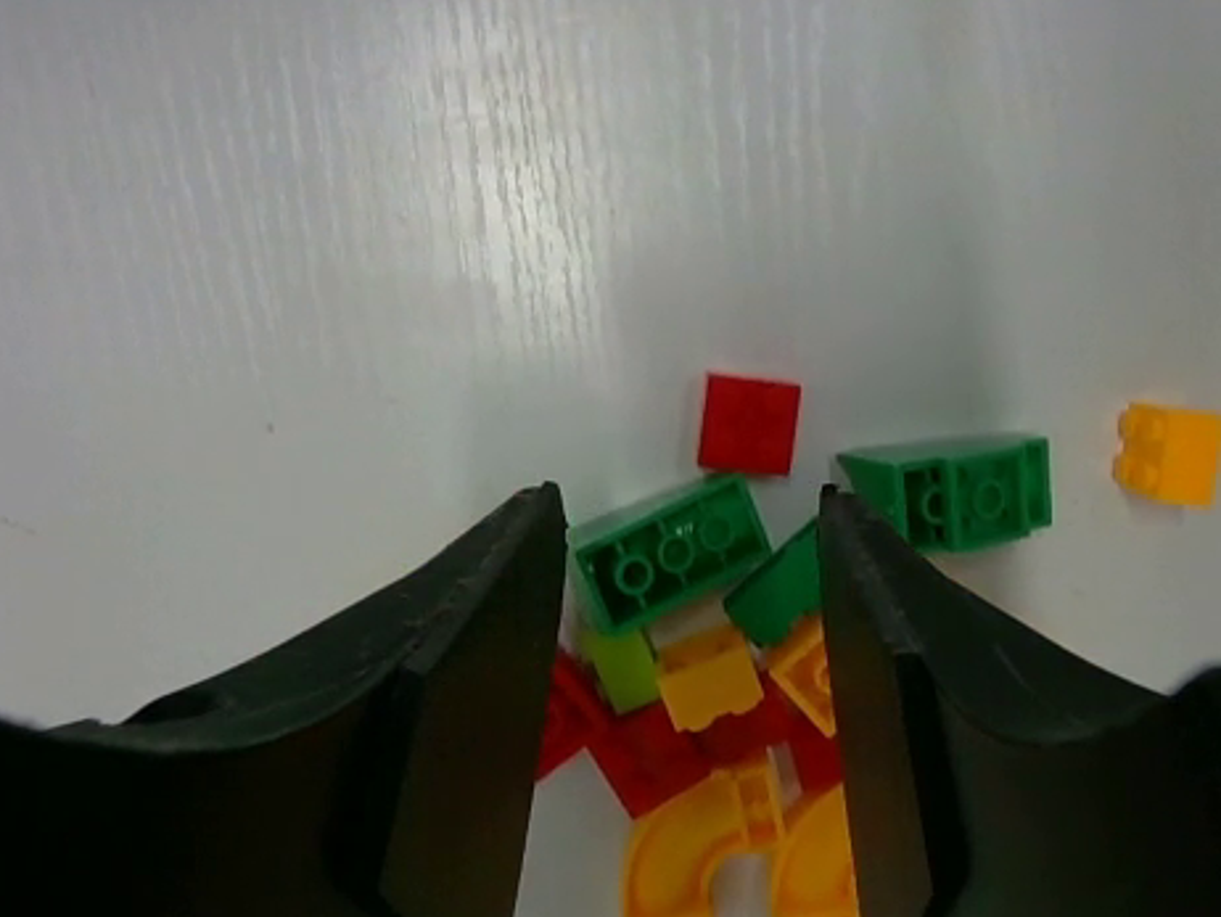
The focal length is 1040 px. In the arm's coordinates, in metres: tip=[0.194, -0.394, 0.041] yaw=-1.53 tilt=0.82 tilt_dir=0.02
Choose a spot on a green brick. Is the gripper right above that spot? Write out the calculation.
Green brick: pixel (680, 545)
Where the gripper would land: (690, 492)
Error right in the picture ≈ -0.002 m
Error up in the picture ≈ -0.009 m
Picture right, in the arm's axes = (cos(yaw), sin(yaw)) = (cos(-1.53), sin(-1.53)) = (0.041, -0.999)
Picture up, in the arm's axes = (-sin(yaw), cos(yaw)) = (0.999, 0.041)
Move = error right × picture right + error up × picture up = -0.002 × (0.041, -0.999) + (-0.009) × (0.999, 0.041) = (-0.009, 0.002) m
Target = tip + move = (0.194, -0.394) + (-0.009, 0.002) = (0.185, -0.392) m
Length of the move = √((-0.009)² + 0.002²) = 0.009 m
Lined up (within 0.02 m)? 0.009 < 0.02, so yes
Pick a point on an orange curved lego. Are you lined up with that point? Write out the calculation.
Orange curved lego: pixel (815, 902)
Where the gripper would land: (690, 492)
Error right in the picture ≈ 0.021 m
Error up in the picture ≈ -0.076 m
Picture right, in the arm's axes = (cos(yaw), sin(yaw)) = (cos(-1.53), sin(-1.53)) = (0.041, -0.999)
Picture up, in the arm's axes = (-sin(yaw), cos(yaw)) = (0.999, 0.041)
Move = error right × picture right + error up × picture up = 0.021 × (0.041, -0.999) + (-0.076) × (0.999, 0.041) = (-0.075, -0.024) m
Target = tip + move = (0.194, -0.394) + (-0.075, -0.024) = (0.119, -0.418) m
Length of the move = √((-0.075)² + (-0.024)²) = 0.079 m
Lined up (within 0.02 m)? 0.079 ≥ 0.02, so no
